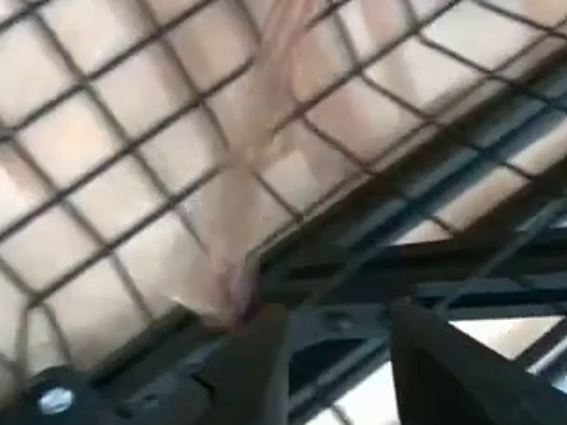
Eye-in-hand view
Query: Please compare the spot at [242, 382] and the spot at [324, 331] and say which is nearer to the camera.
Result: The spot at [242, 382].
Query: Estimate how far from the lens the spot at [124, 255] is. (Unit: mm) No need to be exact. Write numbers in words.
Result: Two hundred fifteen millimetres.
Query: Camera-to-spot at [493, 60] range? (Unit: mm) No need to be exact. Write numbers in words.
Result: Two hundred sixty-one millimetres.
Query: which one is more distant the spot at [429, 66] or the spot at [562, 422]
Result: The spot at [429, 66].
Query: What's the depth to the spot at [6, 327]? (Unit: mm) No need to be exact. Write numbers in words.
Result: Two hundred five millimetres.
